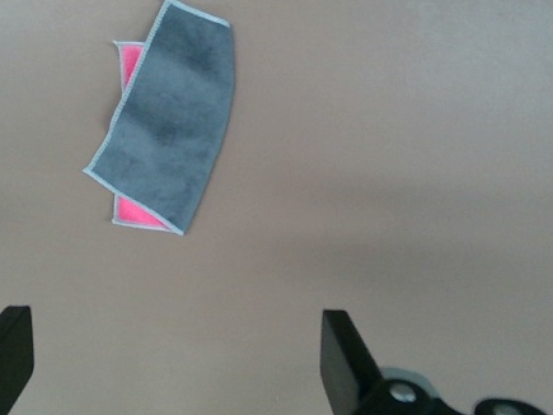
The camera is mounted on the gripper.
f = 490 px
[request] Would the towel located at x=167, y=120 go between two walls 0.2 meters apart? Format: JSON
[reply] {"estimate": true}
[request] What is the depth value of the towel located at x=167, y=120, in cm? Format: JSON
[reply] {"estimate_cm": 56.5}
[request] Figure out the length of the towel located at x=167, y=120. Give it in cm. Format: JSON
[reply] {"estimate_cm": 23.4}
